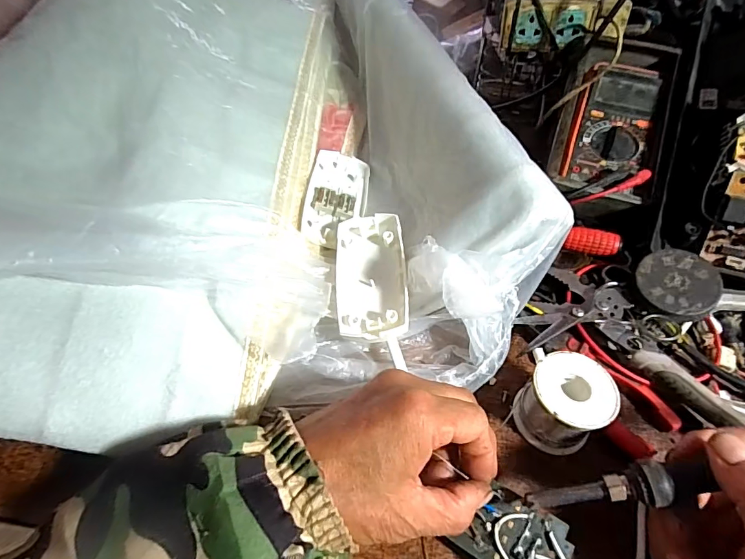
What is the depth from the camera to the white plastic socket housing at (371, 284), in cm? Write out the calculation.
Edges: (369, 215), (374, 340)
Real size across the view ~ 9.6 cm
Size in pixels = sqrt((374 - 369)**2 + (340 - 215)**2) = 125 px
Focal length ~ 430 px
Depth = focal length * real size / size in pixels = 430 * 9.6 / 125 = 33.0 cm
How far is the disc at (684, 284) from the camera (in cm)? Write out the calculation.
Edges: (635, 284), (723, 284)
Real size across the view ~ 6.8 cm
Size in pixels = 723 - 635 = 88 px
Depth = focal length * real size / size in pixels = 430 * 6.8 / 88 = 33.2 cm
